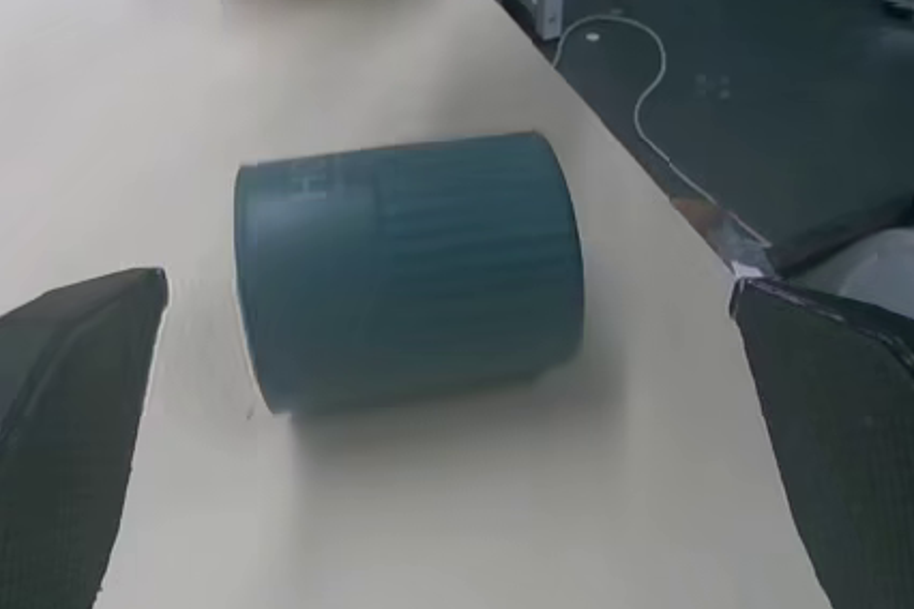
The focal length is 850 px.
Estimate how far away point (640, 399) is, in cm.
26.9
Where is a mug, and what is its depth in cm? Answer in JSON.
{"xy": [408, 269], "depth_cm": 24.1}
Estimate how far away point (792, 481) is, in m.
0.087
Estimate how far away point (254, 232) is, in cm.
24.4
